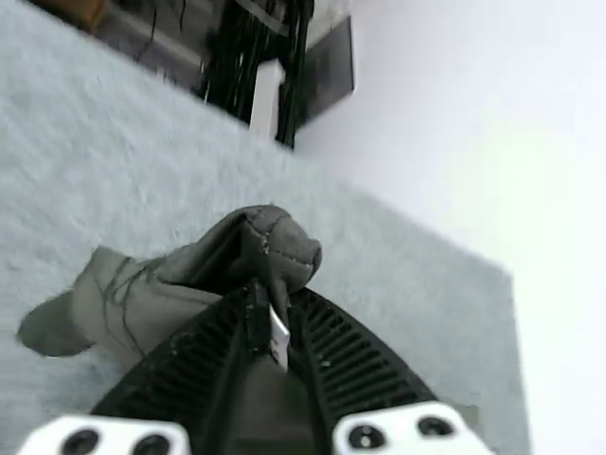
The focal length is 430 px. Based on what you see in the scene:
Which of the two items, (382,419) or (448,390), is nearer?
(382,419)

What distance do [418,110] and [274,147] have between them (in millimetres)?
447

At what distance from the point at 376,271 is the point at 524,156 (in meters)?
0.336

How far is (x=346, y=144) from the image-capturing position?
3.078 feet

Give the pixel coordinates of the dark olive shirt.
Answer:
(162, 289)

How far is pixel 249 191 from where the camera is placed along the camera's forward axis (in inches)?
16.39

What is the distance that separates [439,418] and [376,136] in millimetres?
837

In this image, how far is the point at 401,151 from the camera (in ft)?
2.682

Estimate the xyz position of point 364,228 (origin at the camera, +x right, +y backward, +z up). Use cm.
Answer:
(8.3, -49.5, -0.7)

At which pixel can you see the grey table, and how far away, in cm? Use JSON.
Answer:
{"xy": [115, 142], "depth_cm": 35.4}

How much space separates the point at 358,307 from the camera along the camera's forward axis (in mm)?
445

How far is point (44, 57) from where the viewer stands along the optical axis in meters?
0.347

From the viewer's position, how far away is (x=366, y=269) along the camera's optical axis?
1.553 ft

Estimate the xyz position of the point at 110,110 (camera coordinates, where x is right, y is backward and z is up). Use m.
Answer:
(-0.152, -0.363, 0.094)

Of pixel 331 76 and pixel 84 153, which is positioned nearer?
pixel 84 153

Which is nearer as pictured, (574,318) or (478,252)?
(574,318)

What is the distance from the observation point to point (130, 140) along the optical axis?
0.362 metres

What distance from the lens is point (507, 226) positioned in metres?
0.644
